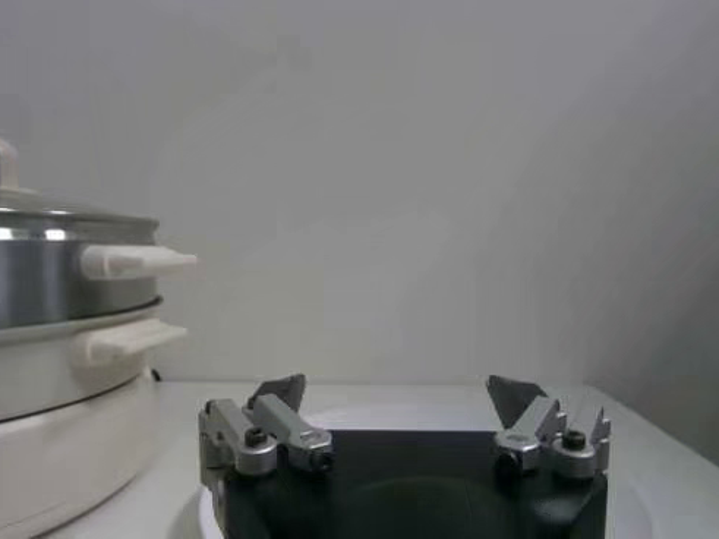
Camera distance of the pot located at (3, 277)? Use a full sentence.
Answer:
Looking through the camera, the pot located at (3, 277) is about 11.8 inches away.
Taking 70 inches as the threshold, is the point at (608, 374) beyond it from the camera?
Answer:
no
Depth reading at the point at (401, 34)? Use a full sentence.
Answer:
The distance from the camera to the point at (401, 34) comes out to 26.4 inches.
which is deeper the point at (686, 344) or the point at (69, 443)
Use a full sentence.
Answer:
Of the point at (686, 344) and the point at (69, 443), the more distant from the viewpoint is the point at (686, 344).
